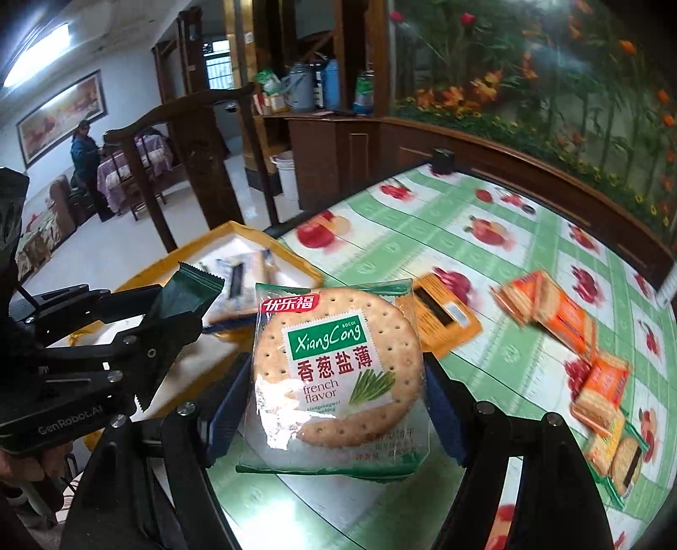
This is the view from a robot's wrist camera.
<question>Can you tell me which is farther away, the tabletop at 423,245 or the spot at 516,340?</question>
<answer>The tabletop at 423,245</answer>
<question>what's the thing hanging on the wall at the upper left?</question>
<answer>it's a framed picture.</answer>
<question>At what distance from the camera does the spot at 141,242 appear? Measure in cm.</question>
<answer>179.9cm</answer>
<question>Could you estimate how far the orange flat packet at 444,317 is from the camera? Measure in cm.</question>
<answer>24.4cm</answer>
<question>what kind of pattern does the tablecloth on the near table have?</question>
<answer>fruit pictures with green stripes</answer>
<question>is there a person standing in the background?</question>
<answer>yes, over on the left</answer>
